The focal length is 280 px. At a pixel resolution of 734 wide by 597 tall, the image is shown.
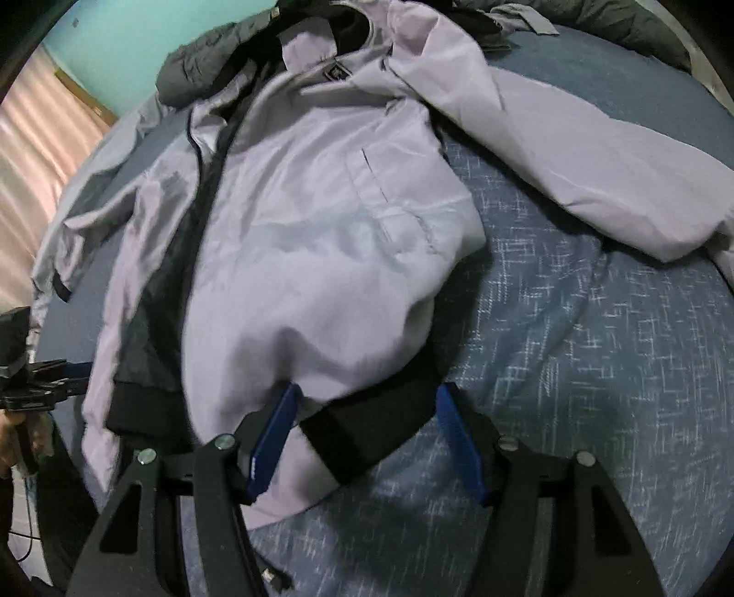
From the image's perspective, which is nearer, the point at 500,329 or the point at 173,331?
the point at 500,329

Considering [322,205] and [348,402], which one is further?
[322,205]

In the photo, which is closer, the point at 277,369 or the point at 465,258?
the point at 277,369

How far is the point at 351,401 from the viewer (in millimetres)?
129

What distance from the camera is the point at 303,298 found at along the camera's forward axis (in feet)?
0.372

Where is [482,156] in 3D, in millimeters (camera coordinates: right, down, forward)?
(89, -114, 171)

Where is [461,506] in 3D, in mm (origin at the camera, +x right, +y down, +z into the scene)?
(43, 86, 96)

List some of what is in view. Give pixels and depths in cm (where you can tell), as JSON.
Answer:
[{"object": "jacket", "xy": [312, 256]}, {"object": "pink curtain", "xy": [41, 152]}, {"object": "teal wall", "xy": [128, 41]}, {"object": "bed", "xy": [573, 348], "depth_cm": 11.1}, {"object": "black hem band", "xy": [367, 432]}]

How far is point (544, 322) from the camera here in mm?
118

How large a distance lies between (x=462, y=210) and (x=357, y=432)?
0.123 m

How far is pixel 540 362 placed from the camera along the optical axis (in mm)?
112

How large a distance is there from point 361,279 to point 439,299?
0.056m

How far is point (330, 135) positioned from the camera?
0.662ft

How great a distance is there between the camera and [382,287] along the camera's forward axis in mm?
111

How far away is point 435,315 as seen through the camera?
145 millimetres

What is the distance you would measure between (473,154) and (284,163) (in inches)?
6.18

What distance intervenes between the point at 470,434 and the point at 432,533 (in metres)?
0.062

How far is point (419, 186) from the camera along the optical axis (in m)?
0.149
